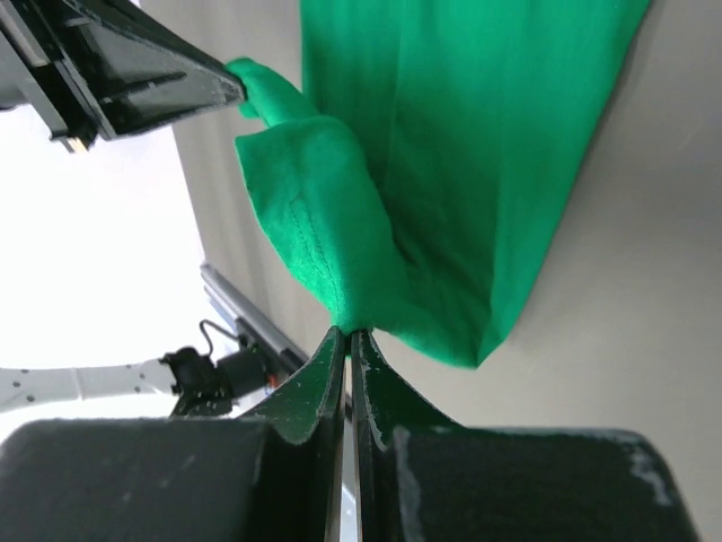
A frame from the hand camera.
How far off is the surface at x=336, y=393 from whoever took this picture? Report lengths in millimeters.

The camera is 92 mm from the surface at x=336, y=393.

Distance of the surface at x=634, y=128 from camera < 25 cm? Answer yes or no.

Yes

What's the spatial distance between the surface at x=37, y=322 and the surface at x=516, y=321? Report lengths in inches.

Roughly 31.9 in in a straight line.

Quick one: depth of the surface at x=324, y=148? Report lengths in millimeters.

About 174 mm.

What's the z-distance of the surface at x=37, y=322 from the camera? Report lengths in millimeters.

Close to 737 mm.

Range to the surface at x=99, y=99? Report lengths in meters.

Somewhere near 0.246 m.

